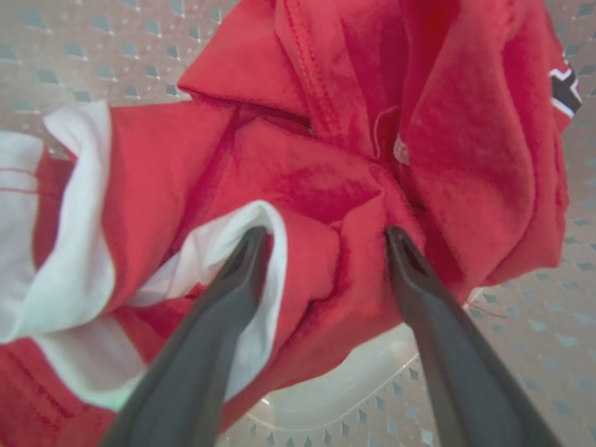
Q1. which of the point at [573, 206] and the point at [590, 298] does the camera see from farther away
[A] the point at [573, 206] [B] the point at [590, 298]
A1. [A]

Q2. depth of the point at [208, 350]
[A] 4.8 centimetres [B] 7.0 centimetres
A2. [B]

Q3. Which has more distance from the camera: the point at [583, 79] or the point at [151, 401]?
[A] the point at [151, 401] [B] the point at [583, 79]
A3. [B]

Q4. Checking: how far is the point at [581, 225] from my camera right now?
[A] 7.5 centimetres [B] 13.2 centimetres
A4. [B]

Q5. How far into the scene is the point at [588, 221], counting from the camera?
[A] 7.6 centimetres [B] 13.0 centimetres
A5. [B]

